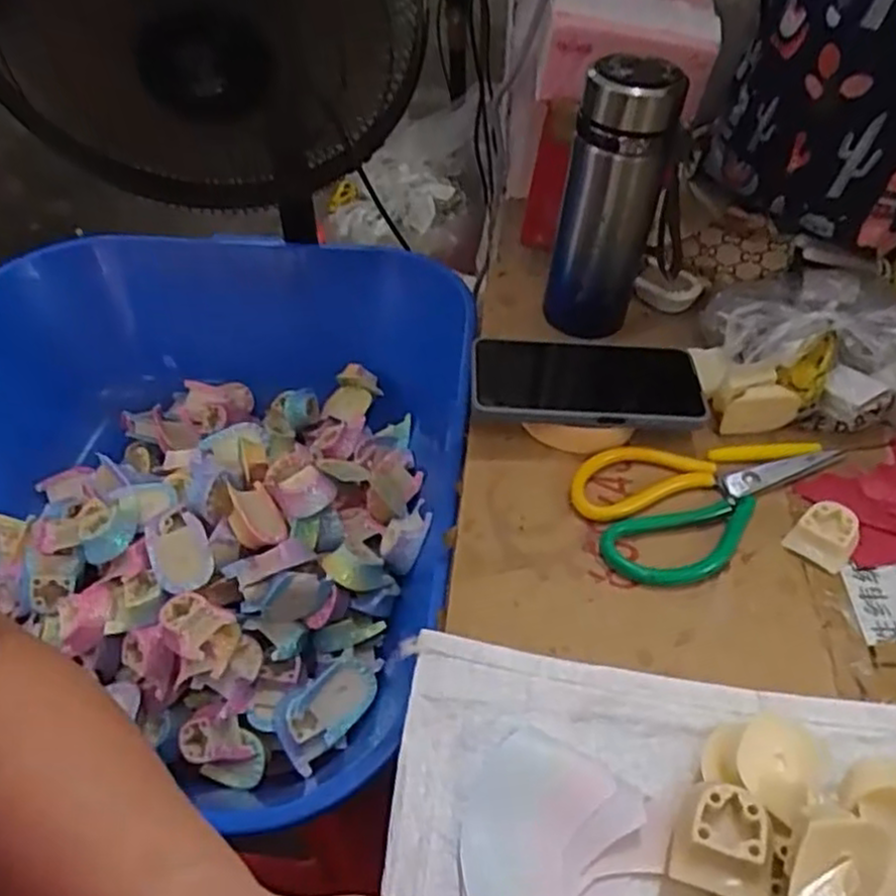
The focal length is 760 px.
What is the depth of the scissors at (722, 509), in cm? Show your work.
Edges: (592, 456), (840, 460)
Real span parallel to the image plane ≈ 16.7 cm
Span in pixels = √((840 - 592)² + (460 - 456)²) = 248 px
Depth = focal length · real span / span in pixels = 760 · 16.7 / 248 = 51.2 cm
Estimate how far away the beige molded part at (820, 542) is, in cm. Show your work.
Edges: (799, 518), (855, 550)
Real span parallel to the image plane ≈ 4.1 cm
Span in pixels = √((855 - 799)² + (550 - 518)²) = 64 px
Depth = focal length · real span / span in pixels = 760 · 4.1 / 64 = 48.7 cm
